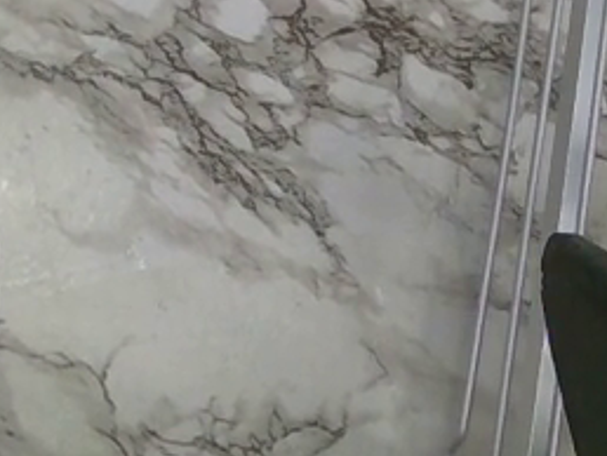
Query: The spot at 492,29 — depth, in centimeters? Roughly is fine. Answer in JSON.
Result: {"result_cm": 40}
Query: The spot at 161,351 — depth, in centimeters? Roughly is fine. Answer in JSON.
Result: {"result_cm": 35}
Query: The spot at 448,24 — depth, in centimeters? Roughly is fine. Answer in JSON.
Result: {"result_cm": 39}
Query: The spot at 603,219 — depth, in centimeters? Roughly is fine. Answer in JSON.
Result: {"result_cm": 41}
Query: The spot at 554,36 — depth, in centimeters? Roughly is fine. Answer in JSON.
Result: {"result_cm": 41}
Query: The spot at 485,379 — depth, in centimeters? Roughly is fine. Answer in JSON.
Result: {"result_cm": 39}
